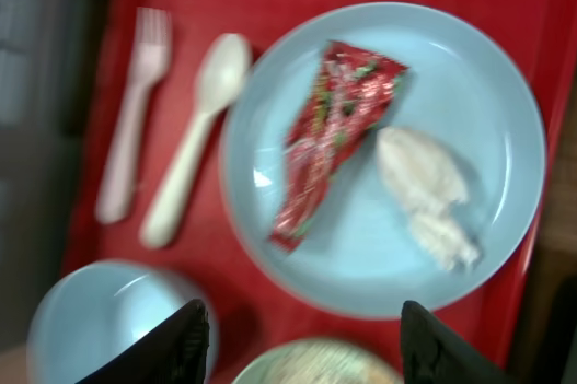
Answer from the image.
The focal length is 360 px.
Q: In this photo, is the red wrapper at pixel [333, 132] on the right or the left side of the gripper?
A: right
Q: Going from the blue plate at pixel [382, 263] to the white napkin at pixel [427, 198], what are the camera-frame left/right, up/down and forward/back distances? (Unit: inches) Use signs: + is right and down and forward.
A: (0.7, -1.6, -1.1)
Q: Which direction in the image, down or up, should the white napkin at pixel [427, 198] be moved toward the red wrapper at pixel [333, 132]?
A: up
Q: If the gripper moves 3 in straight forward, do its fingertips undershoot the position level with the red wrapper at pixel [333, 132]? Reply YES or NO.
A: YES
